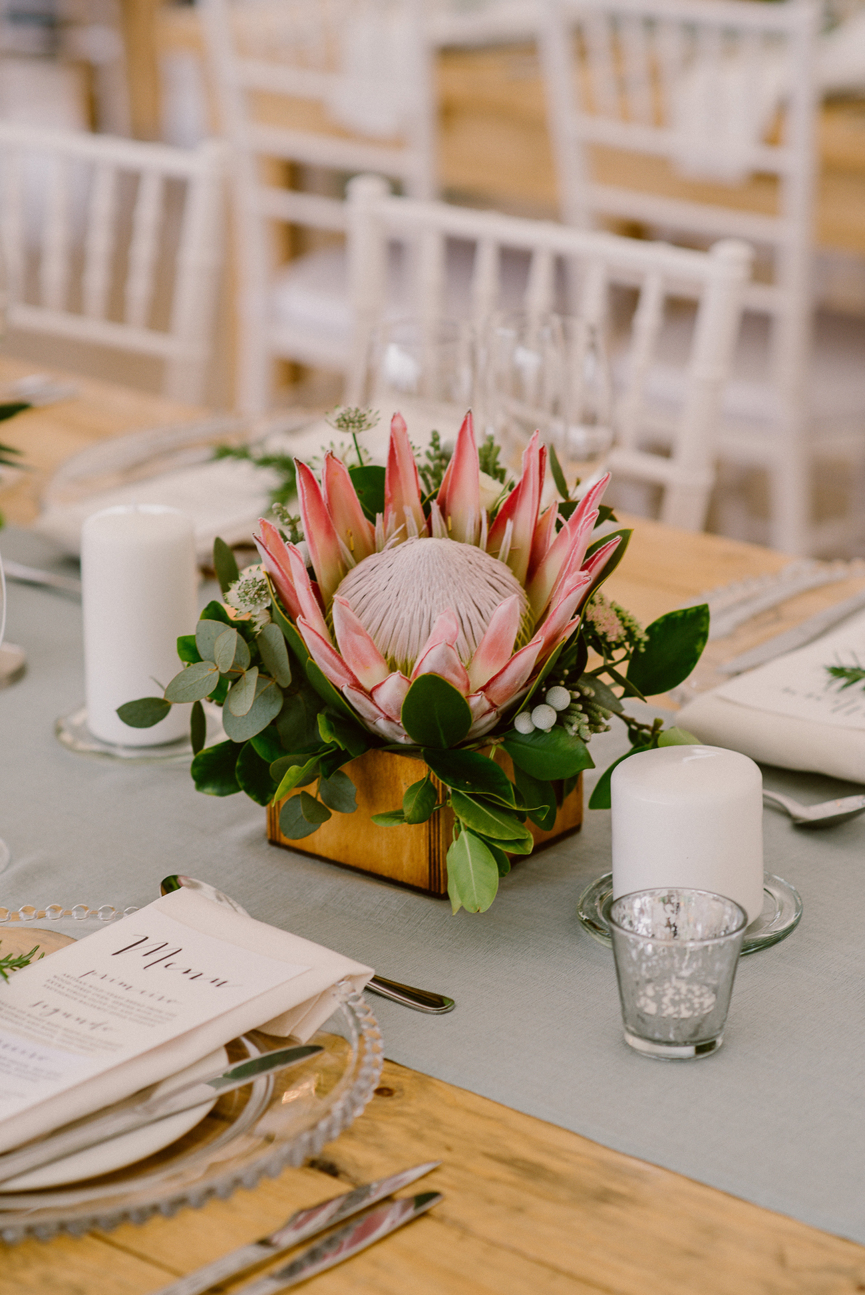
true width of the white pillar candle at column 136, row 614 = 6.4 cm.
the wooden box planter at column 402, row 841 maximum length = 16.1 cm.
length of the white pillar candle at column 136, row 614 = 13.8 cm.
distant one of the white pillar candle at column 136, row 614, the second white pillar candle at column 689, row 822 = The white pillar candle.
